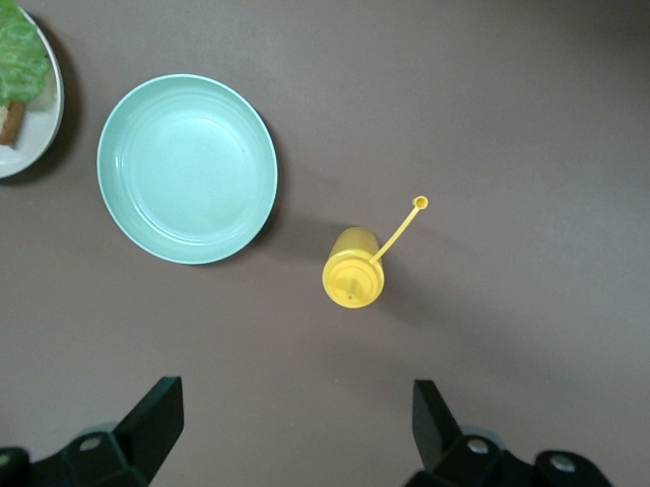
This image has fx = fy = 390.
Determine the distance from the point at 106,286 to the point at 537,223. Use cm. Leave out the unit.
50.5

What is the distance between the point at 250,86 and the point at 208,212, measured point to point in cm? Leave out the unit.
14.5

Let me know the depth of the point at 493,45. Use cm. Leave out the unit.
39.4

